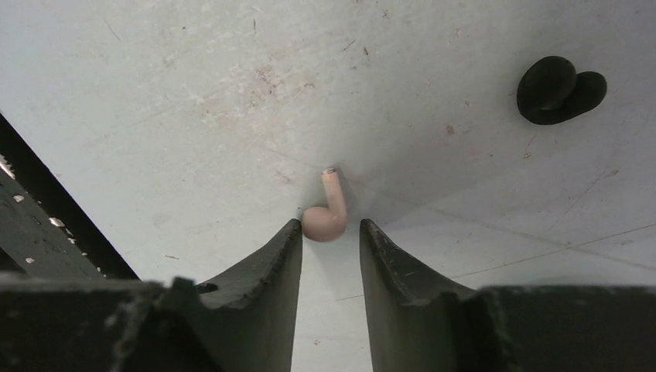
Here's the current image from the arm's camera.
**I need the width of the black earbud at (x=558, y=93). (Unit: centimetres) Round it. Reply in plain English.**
A gripper closing on the black earbud at (x=558, y=93) needs an opening of about 3 cm.

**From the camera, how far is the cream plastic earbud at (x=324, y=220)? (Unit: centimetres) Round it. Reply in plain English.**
The z-distance from the camera to the cream plastic earbud at (x=324, y=220) is 14 cm.

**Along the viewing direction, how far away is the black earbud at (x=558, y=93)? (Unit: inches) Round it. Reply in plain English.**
The black earbud at (x=558, y=93) is at a depth of 4 in.

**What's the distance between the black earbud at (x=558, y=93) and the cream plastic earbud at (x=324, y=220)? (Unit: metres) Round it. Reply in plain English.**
The segment joining the black earbud at (x=558, y=93) and the cream plastic earbud at (x=324, y=220) has a length of 0.10 m.

